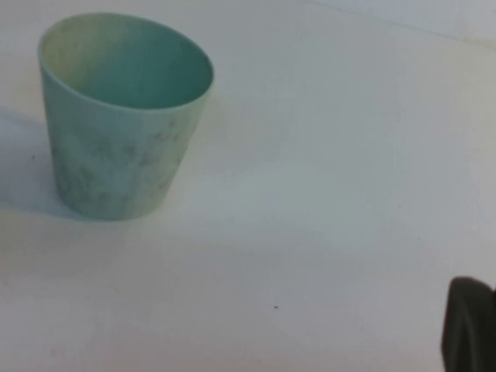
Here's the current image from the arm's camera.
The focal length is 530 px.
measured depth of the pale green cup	226 mm
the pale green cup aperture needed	73 mm
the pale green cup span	106 mm
